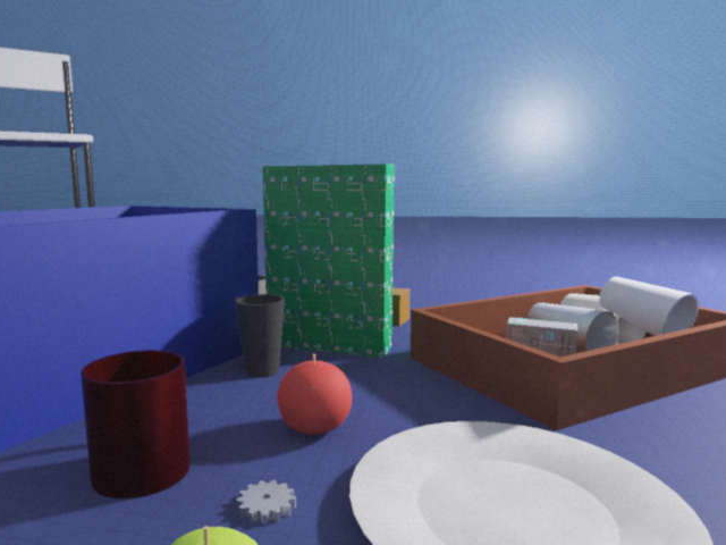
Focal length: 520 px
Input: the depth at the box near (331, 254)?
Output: 78.1 cm
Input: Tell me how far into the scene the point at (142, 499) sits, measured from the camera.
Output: 42.4 cm
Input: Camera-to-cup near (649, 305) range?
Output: 70.7 cm
